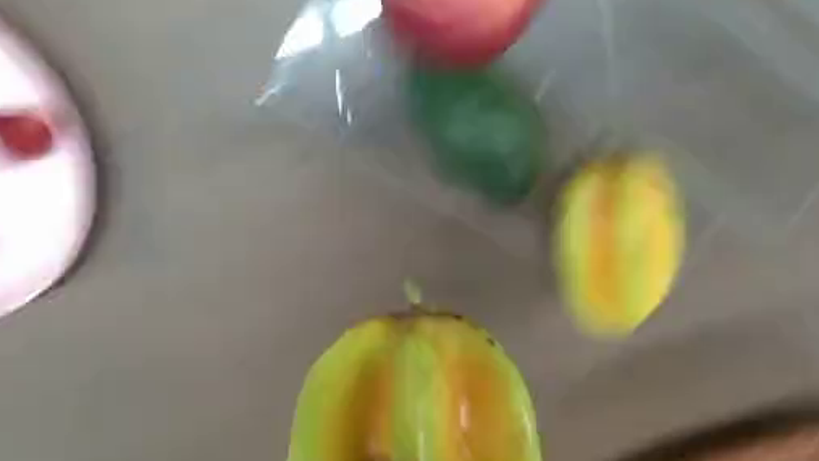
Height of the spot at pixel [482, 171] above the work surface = 8 centimetres
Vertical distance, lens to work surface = 41 centimetres
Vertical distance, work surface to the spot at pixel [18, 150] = 2 centimetres
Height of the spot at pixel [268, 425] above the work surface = 0 centimetres
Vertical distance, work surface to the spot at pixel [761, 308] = 0 centimetres
